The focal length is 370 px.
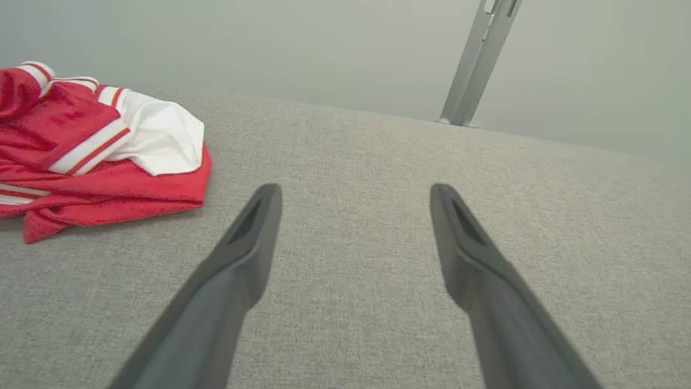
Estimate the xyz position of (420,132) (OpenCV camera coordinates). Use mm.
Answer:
(93, -77, 457)

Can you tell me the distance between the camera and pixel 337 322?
0.760 feet

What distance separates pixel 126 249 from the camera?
0.244 metres

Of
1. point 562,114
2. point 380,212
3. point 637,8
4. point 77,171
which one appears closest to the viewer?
point 77,171

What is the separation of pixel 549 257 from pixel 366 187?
0.163 m

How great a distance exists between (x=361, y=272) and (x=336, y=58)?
1.822 ft

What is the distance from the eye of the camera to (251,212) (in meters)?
0.091

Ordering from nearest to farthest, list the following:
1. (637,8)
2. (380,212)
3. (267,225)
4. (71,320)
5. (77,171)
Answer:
(267,225), (71,320), (77,171), (380,212), (637,8)

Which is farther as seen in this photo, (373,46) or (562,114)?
(562,114)

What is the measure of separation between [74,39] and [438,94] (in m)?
0.720

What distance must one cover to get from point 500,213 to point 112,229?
315mm

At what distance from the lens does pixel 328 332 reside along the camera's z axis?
0.744ft

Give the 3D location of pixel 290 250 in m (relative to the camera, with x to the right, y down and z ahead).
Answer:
(-0.039, 0.039, 0.265)

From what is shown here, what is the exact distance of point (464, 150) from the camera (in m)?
0.431

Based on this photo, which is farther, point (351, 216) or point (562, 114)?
point (562, 114)

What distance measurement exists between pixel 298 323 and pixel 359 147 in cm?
21.1

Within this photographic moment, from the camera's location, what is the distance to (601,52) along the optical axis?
72.5 centimetres

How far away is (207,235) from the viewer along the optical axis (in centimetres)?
26.3

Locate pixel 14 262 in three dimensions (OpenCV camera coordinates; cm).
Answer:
(-20.7, 4.3, 22.5)

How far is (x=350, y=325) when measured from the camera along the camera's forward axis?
0.232 metres

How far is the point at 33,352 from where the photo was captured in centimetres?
19.0

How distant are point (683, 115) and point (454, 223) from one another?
1.063 metres
